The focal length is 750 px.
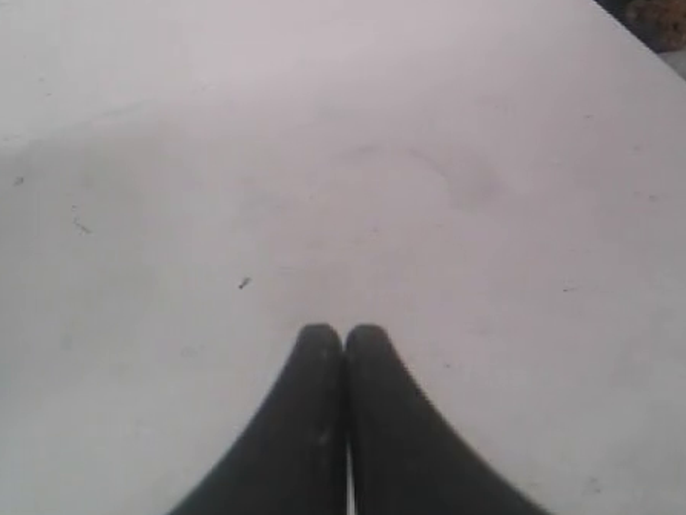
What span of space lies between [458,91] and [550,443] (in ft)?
0.79

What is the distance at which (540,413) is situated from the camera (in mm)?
293

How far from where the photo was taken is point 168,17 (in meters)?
0.58

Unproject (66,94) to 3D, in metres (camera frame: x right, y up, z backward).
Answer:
(-0.189, 0.112, -0.509)

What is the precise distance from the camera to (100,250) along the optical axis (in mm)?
387

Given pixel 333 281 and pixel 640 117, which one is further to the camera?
pixel 640 117

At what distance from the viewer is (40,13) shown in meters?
0.61

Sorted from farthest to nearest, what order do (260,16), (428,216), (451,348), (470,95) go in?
(260,16), (470,95), (428,216), (451,348)

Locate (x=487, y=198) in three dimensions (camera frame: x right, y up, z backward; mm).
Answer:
(73, 30, -382)

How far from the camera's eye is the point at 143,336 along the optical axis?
0.34 m

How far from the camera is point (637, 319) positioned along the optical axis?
31.8 cm

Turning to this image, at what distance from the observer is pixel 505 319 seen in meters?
0.33

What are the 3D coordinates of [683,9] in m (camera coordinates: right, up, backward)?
(0.722, 0.526, -1.586)

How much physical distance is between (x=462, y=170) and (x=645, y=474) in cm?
18.0

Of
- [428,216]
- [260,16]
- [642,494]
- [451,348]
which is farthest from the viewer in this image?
[260,16]

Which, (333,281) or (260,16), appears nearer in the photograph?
(333,281)

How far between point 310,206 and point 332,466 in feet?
1.02

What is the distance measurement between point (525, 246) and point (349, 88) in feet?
0.57

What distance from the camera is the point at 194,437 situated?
0.30 meters

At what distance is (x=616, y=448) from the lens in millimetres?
280

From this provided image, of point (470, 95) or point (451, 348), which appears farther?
point (470, 95)

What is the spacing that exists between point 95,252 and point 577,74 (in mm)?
297

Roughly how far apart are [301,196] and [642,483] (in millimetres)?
210
